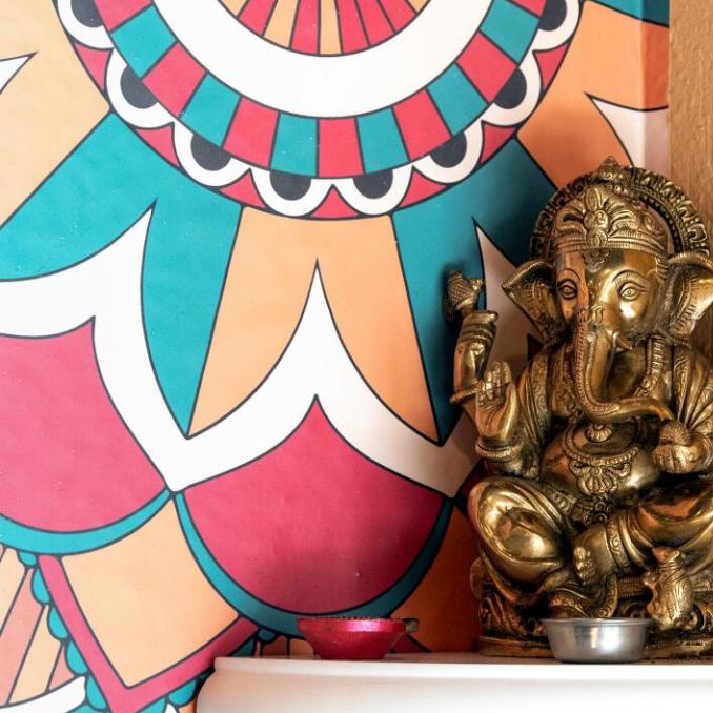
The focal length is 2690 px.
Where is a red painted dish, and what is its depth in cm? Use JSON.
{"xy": [353, 635], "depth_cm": 156.6}
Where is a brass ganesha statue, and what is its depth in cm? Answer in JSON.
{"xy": [619, 428], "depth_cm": 162.2}
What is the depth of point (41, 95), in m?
1.625
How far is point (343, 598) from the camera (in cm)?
167.9
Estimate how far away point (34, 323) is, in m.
1.609
